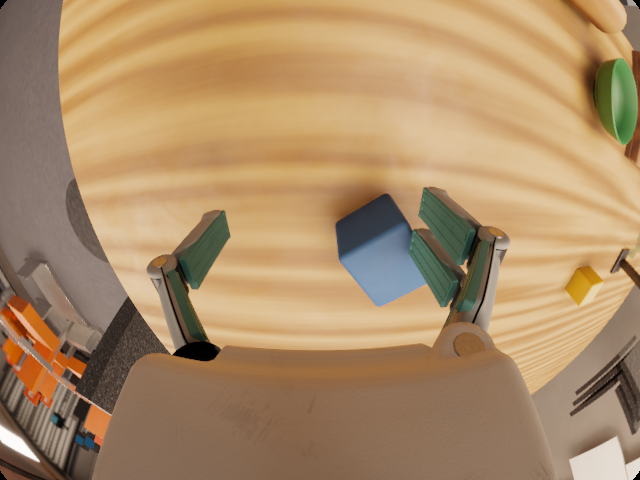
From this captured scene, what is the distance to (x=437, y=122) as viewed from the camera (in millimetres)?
143

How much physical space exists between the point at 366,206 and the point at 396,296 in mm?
71

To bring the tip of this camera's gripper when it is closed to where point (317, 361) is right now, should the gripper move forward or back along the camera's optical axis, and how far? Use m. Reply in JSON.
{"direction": "back", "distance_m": 0.089}

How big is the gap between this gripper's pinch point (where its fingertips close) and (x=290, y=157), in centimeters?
6.2

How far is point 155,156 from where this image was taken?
0.153 metres

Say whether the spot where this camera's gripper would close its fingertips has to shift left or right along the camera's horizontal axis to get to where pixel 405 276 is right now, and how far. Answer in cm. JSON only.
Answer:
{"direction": "right", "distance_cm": 5.7}

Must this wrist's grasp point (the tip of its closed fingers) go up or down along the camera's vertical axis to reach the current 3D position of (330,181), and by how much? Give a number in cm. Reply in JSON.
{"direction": "up", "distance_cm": 3.4}

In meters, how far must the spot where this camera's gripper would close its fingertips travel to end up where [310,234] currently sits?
0.066

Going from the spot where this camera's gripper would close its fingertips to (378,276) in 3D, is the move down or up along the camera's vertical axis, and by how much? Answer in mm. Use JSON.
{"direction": "down", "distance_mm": 33}

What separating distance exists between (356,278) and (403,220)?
4.9 centimetres

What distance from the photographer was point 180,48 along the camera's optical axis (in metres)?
0.109

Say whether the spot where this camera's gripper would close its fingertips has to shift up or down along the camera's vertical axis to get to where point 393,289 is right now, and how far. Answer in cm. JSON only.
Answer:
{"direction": "down", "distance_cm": 4.4}

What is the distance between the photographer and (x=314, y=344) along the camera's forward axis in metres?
0.286

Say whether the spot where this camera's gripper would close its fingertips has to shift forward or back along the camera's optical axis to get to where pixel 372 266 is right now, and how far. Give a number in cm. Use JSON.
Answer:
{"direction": "forward", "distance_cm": 2.0}

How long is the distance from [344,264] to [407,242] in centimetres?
4.2

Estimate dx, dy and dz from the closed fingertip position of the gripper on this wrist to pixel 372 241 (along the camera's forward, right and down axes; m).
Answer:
(0.011, 0.030, 0.009)

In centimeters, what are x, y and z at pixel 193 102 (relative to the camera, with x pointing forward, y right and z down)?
(13.4, -9.0, -9.8)

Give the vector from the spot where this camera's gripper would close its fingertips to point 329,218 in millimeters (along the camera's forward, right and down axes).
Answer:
(57, 6, -8)

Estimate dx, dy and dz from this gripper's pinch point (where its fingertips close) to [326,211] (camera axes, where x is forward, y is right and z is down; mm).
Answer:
(54, 4, -14)

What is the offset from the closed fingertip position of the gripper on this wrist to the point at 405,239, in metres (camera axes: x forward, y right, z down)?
(0.008, 0.051, 0.008)
